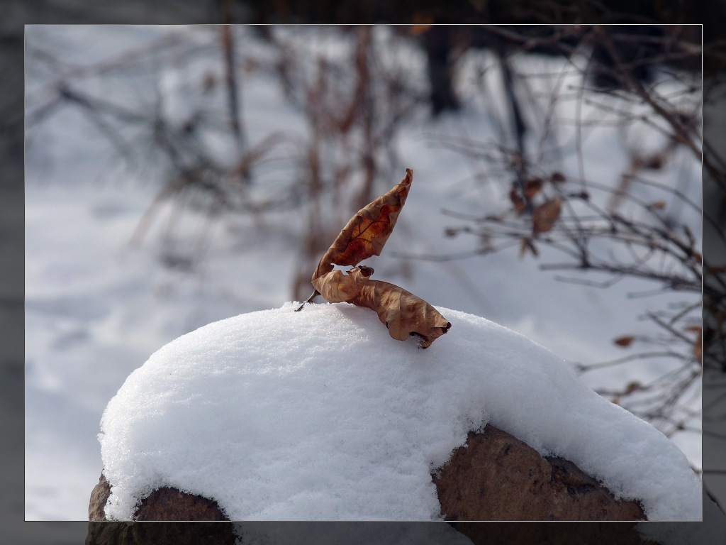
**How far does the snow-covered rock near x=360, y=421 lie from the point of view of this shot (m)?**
0.565 m

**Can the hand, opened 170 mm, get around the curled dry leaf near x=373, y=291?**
Yes

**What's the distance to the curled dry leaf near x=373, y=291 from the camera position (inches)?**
23.4 in

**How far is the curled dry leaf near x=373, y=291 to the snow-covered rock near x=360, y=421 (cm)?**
7.4 cm

